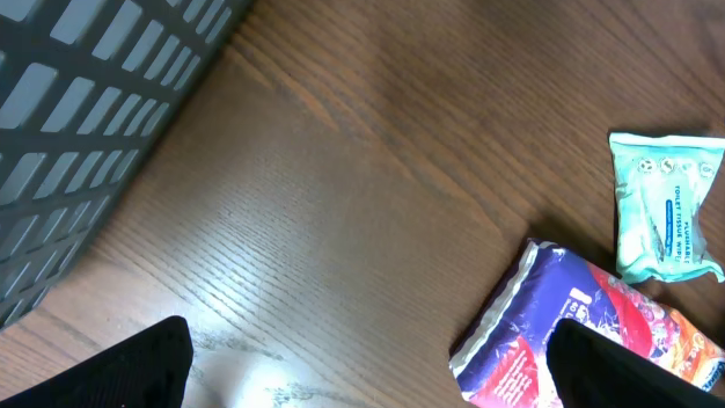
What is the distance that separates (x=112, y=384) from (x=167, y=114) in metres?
0.25

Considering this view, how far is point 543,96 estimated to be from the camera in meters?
0.31

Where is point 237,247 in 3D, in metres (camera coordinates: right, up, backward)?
(-0.100, -0.035, -0.303)

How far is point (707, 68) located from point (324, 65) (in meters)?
0.32

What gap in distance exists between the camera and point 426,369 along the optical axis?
321 mm

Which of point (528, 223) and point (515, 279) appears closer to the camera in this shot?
point (515, 279)

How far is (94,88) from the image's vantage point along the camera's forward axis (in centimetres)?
17.4

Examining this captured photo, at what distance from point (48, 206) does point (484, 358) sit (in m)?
0.29

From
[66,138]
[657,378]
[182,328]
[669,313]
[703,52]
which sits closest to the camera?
[657,378]

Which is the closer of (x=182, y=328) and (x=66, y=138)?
(x=182, y=328)

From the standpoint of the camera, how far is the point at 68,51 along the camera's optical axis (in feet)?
0.48

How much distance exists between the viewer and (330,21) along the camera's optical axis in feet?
0.96

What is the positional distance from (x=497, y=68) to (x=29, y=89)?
0.29 m

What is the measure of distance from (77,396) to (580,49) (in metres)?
0.37

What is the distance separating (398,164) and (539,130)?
120 millimetres

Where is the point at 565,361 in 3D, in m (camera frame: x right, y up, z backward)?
(0.048, -0.037, -0.086)

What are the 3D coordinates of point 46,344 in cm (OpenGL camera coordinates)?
(-25.2, -11.3, -30.1)

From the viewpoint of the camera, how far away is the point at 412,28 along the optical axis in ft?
0.97

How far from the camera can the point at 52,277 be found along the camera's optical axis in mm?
270

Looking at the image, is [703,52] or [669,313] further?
[703,52]

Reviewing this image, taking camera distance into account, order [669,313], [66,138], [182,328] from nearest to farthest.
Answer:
[182,328], [66,138], [669,313]

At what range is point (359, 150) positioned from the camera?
0.30 meters

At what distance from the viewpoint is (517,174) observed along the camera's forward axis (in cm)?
31.1
